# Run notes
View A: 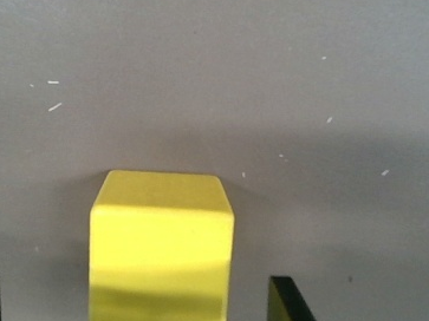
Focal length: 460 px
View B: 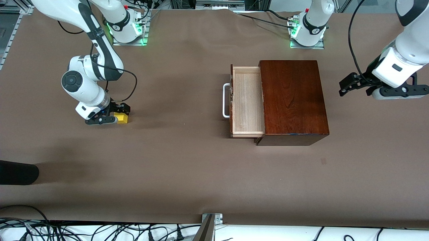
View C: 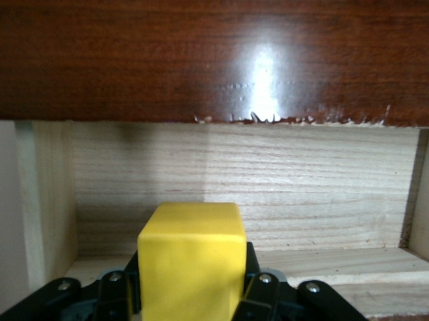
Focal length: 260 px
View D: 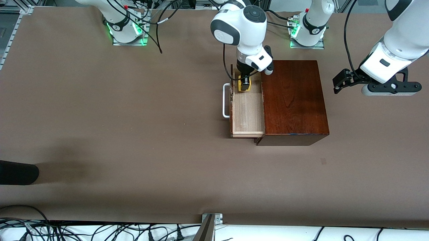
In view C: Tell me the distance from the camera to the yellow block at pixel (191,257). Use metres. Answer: 0.12 m
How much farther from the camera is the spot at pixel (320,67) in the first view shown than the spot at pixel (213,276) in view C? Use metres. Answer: 0.08 m
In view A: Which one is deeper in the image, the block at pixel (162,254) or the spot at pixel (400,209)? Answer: the spot at pixel (400,209)
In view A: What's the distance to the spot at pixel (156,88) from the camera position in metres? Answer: 0.19 m
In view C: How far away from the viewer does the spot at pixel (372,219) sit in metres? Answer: 0.24 m
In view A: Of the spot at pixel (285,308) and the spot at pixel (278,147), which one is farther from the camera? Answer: the spot at pixel (278,147)
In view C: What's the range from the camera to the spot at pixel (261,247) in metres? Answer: 0.23 m
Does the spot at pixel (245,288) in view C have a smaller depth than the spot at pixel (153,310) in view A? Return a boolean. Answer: true
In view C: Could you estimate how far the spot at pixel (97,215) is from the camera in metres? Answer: 0.21 m
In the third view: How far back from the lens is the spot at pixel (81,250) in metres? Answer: 0.21 m
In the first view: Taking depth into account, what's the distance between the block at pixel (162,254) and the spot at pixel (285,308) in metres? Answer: 0.05 m
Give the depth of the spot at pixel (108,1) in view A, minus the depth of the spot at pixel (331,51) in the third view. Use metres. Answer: 0.06 m
